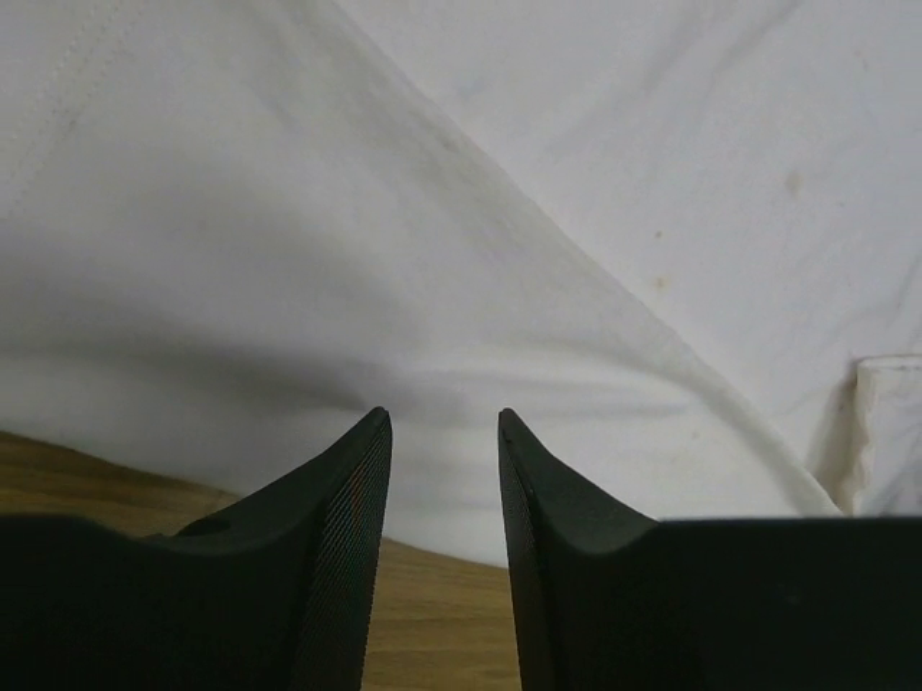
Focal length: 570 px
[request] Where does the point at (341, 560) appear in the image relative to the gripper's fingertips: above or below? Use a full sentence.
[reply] The point at (341, 560) appears below the gripper's fingertips in the image.
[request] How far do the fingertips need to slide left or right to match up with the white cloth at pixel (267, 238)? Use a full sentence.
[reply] Laterally, the white cloth at pixel (267, 238) lies away from the gripper tips by 41 millimeters left.
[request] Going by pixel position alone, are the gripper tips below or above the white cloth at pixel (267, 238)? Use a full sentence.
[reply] The gripper tips appear below the white cloth at pixel (267, 238) in the 2D image.
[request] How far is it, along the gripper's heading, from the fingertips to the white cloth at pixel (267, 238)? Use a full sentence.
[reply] Moving straight along its axis, the tool tip reaches the level of the white cloth at pixel (267, 238) after 27 millimeters.
